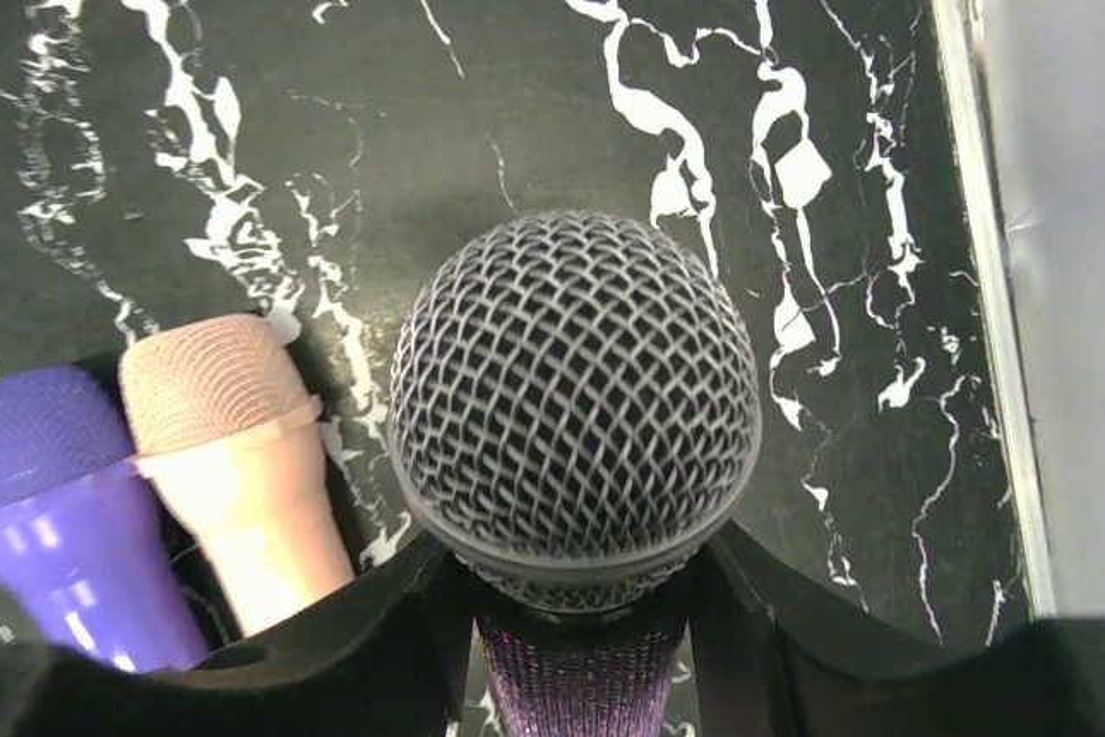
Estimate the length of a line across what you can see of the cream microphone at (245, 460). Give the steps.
Physical size ≈ 4.5 cm
Edge pixels: (166, 506), (316, 420)
Apparent size = sqrt((316 - 166)^2 + (506 - 420)^2) = 173 px
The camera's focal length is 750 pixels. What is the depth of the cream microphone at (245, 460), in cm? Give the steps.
Depth = focal length * physical size / apparent size = 750 * 4.5 / 173 = 19.5 cm
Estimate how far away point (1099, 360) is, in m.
0.277
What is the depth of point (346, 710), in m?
0.068
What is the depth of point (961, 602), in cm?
29.0
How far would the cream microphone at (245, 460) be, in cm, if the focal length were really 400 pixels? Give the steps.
Depth = focal length * physical size / apparent size = 400 * 4.5 / 173 = 10.4 cm
